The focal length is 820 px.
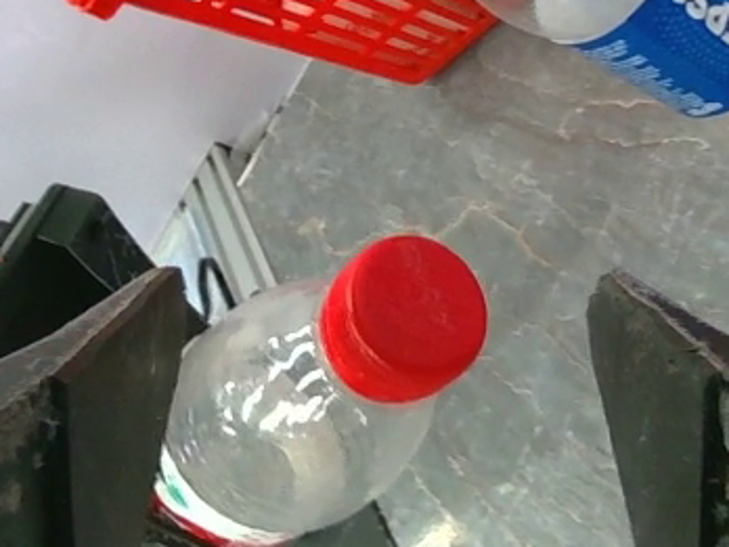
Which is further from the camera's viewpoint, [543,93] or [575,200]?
[543,93]

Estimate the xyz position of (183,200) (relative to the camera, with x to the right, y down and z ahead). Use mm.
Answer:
(-185, -76, 844)

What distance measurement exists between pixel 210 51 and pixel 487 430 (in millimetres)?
476

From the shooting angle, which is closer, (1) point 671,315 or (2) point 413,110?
(1) point 671,315

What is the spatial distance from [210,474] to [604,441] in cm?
23.4

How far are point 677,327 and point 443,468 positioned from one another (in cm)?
37.9

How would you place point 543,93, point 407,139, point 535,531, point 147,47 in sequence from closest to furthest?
point 535,531 < point 543,93 < point 407,139 < point 147,47

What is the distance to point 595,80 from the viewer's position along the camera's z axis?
0.445 metres

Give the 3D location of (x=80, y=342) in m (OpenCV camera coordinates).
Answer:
(-0.037, 0.009, 0.109)

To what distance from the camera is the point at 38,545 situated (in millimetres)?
92

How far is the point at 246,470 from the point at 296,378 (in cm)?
3.4

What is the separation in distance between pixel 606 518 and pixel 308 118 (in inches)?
16.57

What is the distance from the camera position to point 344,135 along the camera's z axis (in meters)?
0.638

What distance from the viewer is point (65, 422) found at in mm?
98

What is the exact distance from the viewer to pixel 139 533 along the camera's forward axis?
0.129m

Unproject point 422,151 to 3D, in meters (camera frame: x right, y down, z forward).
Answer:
(0.040, -0.083, 0.555)

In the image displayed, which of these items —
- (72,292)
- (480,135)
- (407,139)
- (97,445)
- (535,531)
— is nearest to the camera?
(97,445)

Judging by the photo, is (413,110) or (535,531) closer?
(535,531)

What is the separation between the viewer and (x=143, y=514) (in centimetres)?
13.1

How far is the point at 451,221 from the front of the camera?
51.6 cm

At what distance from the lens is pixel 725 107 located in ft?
0.986

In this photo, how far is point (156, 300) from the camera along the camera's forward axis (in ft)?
0.437

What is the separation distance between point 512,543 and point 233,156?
49.3cm
